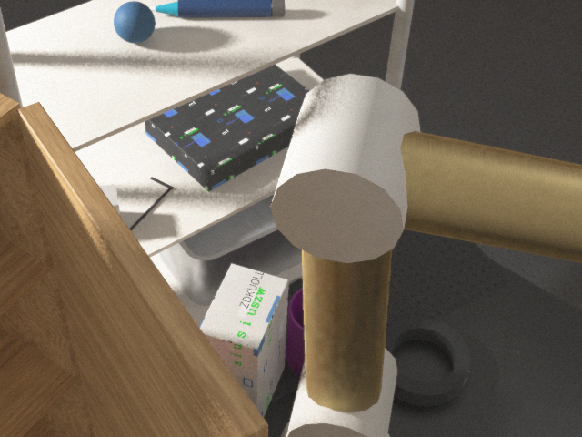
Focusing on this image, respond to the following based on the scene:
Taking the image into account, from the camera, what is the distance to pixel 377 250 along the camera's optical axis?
0.679 meters

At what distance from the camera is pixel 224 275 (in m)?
1.133

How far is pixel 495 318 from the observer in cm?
117.3

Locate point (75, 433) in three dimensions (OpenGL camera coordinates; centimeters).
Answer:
(-19.3, -19.3, -84.6)

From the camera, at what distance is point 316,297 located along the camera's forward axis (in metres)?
0.766

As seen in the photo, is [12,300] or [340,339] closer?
[12,300]

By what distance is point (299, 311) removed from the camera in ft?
3.618

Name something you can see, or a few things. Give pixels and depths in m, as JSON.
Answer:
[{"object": "marker", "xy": [223, 8], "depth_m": 0.937}, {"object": "box", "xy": [231, 127], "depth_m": 1.069}]

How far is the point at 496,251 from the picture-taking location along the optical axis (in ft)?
7.685

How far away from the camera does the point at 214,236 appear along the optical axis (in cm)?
123.6

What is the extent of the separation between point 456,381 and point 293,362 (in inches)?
7.43

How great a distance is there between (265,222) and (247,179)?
0.207 meters

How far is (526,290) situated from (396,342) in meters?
0.197

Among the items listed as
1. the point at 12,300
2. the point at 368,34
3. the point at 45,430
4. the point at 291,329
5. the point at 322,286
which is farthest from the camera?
the point at 368,34

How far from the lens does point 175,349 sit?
1.467ft

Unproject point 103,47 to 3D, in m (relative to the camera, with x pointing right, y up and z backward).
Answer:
(-0.182, 0.165, -0.910)

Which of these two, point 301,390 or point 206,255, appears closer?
point 301,390

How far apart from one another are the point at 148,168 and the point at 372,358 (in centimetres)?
37.4
